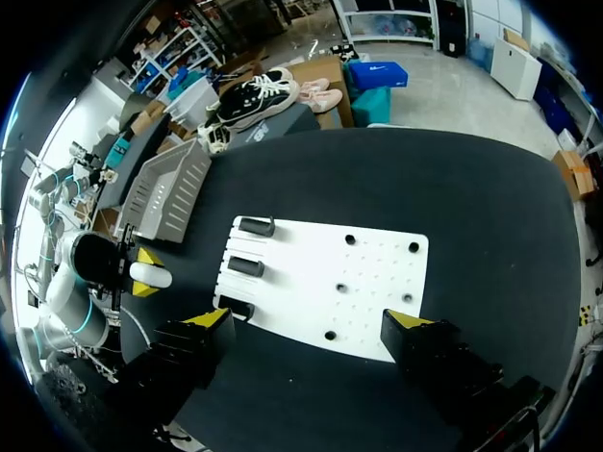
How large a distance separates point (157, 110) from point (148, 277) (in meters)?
2.240

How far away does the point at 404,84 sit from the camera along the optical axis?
899mm

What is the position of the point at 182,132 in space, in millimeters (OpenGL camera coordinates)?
(-1138, 910, -1549)

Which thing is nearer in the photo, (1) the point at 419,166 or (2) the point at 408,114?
(1) the point at 419,166

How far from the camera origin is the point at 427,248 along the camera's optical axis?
0.212 meters

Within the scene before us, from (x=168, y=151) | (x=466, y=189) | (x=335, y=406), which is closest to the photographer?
(x=335, y=406)

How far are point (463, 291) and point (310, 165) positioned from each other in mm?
298

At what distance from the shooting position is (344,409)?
0.588 feet

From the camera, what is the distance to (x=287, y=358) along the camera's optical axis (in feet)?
0.761

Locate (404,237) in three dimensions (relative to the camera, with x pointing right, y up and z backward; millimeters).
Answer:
(127, -12, -228)

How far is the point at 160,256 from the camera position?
41.7 centimetres

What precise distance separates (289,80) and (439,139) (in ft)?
1.835

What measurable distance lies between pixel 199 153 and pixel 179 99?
1.322m

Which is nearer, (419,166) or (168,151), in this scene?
(419,166)

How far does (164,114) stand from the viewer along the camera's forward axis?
3.332ft

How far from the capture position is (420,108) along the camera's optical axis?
45.92 inches

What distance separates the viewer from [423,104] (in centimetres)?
117.1
